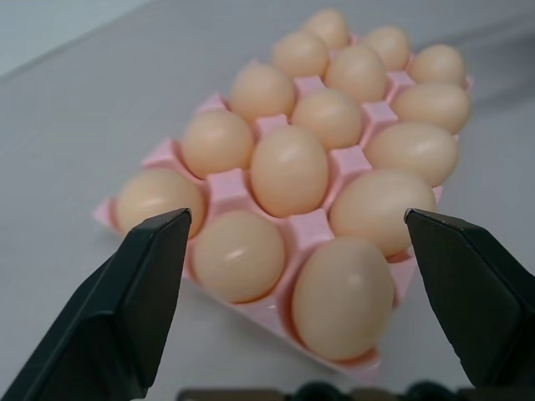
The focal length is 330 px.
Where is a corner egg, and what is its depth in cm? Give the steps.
Position in the image: (343, 295)
Opposite edges: (319, 356), (366, 240)
Size in the image = sqrt((366 - 319)**2 + (356 - 240)**2) = 125 px
Actual size ~ 4.7 cm
Depth = focal length * actual size / size in the image = 330 * 4.7 / 125 = 12.4 cm
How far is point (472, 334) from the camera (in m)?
0.072
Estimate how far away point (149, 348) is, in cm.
6.8
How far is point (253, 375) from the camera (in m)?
0.136
